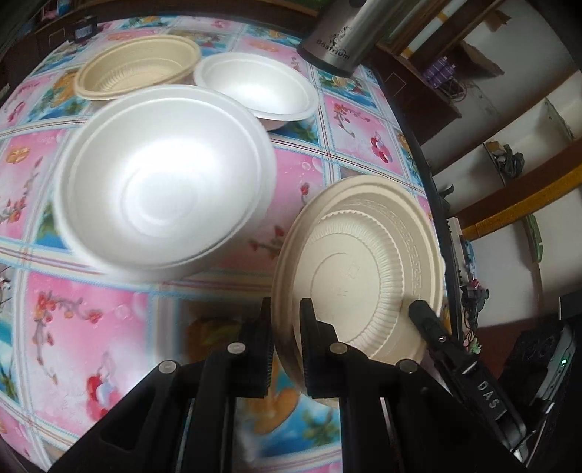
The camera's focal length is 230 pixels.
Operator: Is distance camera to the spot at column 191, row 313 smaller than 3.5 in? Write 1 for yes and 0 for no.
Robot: 0
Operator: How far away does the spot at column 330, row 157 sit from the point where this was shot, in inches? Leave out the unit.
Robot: 9.6
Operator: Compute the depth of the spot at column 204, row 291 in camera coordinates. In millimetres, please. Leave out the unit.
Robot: 146
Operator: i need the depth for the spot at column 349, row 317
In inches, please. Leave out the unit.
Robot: 6.2
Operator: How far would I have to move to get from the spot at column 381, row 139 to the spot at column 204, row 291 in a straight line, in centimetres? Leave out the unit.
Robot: 32.0
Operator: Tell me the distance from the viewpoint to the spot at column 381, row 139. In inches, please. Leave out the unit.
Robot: 12.2
